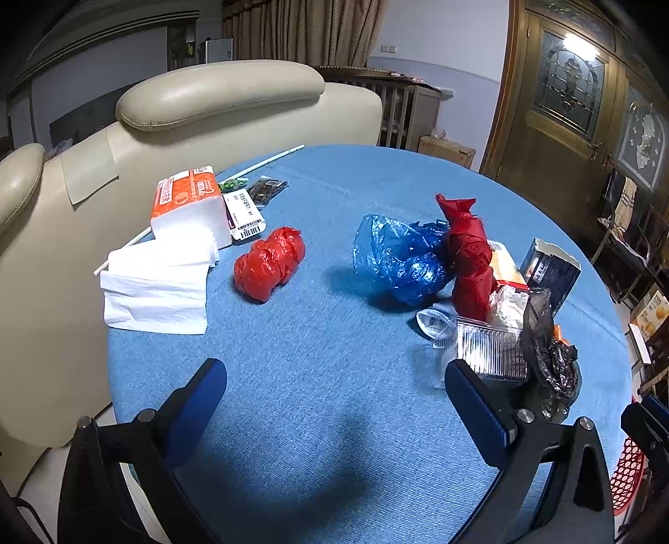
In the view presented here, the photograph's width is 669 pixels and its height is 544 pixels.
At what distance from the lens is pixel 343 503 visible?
0.125 m

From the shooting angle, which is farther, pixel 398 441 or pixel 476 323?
pixel 476 323

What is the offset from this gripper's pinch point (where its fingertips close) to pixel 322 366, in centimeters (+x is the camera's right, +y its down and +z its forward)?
(-0.9, 3.0, 7.0)

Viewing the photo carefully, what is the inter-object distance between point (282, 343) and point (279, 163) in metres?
0.447

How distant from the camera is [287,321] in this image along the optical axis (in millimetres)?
229

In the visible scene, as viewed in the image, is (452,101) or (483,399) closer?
(483,399)

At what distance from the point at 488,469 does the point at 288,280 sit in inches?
10.25

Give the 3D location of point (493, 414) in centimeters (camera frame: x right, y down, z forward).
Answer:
(5.2, 4.2, 6.4)

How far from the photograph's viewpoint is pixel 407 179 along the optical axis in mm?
485

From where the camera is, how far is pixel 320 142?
2.193ft

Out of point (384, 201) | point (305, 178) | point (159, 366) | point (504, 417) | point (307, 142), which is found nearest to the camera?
point (504, 417)

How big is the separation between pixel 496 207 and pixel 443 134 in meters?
2.116

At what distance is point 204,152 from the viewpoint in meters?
0.439

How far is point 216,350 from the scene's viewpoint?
7.94 inches

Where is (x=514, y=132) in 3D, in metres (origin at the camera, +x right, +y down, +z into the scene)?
(1.687, -1.432, 1.609)

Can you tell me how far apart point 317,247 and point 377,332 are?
0.431 feet

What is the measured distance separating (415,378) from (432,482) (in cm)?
8.9

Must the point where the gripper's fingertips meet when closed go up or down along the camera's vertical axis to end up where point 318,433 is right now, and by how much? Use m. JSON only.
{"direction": "down", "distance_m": 0.070}

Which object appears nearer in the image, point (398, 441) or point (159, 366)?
point (398, 441)

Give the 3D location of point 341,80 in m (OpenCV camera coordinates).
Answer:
(0.068, -1.769, 1.675)

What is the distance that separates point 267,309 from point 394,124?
2090 mm

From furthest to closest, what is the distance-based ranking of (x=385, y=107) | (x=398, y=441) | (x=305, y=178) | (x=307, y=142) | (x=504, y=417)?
(x=385, y=107) → (x=307, y=142) → (x=305, y=178) → (x=398, y=441) → (x=504, y=417)

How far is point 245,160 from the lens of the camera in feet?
1.723

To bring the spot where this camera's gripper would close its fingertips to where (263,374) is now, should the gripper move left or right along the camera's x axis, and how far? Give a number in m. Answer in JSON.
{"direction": "left", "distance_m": 0.056}

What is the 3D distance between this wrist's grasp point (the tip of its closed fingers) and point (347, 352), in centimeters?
8.3

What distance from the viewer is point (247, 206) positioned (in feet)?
1.093

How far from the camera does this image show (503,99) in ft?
4.805
